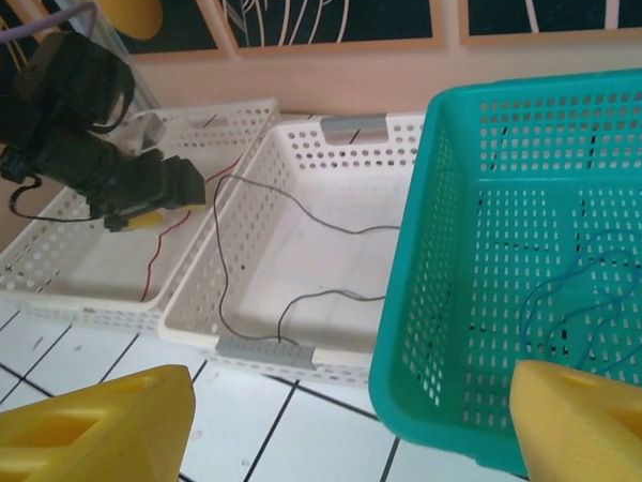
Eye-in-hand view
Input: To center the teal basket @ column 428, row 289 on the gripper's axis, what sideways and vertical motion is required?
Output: Right 6.4 centimeters and down 11.4 centimeters
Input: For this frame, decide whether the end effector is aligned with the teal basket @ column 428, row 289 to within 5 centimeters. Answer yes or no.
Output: No
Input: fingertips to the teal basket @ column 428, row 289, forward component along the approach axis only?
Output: 20.3 centimeters
